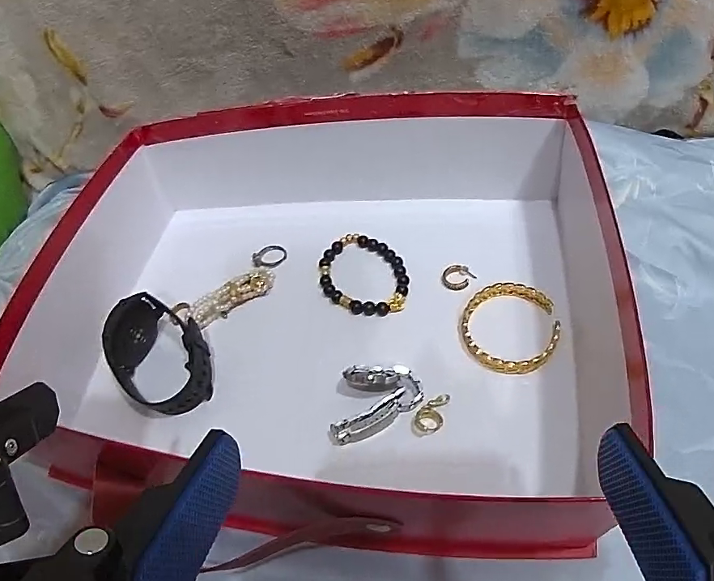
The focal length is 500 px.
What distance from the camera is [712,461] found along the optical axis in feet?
0.697

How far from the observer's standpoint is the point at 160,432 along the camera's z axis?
10.96 inches

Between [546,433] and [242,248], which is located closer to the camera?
[546,433]

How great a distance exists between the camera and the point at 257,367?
0.296 meters

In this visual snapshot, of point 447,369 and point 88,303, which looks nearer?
point 447,369

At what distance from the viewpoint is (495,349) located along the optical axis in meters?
0.275

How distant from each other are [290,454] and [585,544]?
157 millimetres

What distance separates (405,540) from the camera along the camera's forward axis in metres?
0.209

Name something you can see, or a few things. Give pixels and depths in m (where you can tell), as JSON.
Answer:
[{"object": "little gold ring", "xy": [427, 420]}, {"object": "black watch", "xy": [158, 354], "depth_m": 0.317}, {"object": "gold cuff", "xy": [508, 330], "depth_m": 0.281}, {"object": "pearl chain", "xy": [237, 295]}, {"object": "small grey ring", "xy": [269, 254]}, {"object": "tiny hoop", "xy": [453, 277]}]

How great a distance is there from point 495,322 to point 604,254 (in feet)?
0.282

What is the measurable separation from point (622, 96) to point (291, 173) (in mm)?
283

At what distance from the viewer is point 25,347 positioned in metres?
0.257

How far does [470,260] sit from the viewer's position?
321mm

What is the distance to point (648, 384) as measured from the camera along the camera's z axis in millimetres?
153

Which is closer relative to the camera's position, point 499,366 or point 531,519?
point 531,519

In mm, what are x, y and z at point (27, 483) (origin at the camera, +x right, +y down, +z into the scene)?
(-226, 125, 267)

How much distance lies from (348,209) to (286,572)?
254 millimetres

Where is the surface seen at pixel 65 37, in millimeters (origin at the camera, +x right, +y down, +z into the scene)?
(-275, -229, 362)
